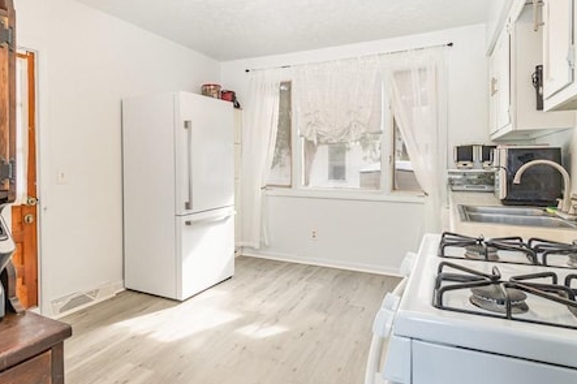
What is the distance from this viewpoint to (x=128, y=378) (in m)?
2.10

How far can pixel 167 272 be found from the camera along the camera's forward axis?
322 cm

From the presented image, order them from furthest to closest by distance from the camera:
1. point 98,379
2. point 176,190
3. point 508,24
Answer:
point 176,190 → point 508,24 → point 98,379

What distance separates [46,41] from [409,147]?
3.36 metres

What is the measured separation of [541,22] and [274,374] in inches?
89.3

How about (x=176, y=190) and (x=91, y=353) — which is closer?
(x=91, y=353)

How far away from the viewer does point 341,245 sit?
4.37 metres

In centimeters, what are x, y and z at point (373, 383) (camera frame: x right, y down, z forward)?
(19, 43, 90)

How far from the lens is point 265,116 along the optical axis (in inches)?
178

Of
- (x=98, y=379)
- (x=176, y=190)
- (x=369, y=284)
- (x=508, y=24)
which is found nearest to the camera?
(x=98, y=379)

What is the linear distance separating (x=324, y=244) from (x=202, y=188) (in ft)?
5.66

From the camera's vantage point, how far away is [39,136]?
2631mm

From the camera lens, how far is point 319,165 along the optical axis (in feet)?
14.9

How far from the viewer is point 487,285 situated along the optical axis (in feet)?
3.28

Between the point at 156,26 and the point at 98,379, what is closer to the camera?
the point at 98,379

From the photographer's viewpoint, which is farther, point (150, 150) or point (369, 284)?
point (369, 284)

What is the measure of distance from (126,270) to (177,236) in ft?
2.27

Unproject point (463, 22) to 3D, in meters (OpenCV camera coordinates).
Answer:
(1.61, -1.59, 3.67)

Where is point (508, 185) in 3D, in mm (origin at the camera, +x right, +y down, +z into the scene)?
(1420, -48, 2619)

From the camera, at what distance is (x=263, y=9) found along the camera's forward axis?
10.3ft

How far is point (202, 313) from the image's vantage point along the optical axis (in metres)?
3.00

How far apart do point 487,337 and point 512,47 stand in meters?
2.15

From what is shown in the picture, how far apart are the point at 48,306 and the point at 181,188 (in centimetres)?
133
